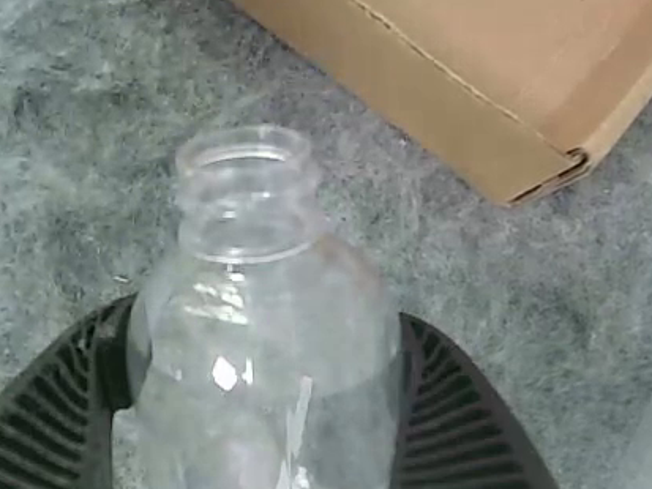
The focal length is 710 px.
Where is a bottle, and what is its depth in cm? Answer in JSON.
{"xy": [264, 328], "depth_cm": 11.3}
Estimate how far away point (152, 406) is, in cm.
11.7
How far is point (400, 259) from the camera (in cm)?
20.4
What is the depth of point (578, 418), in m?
0.20
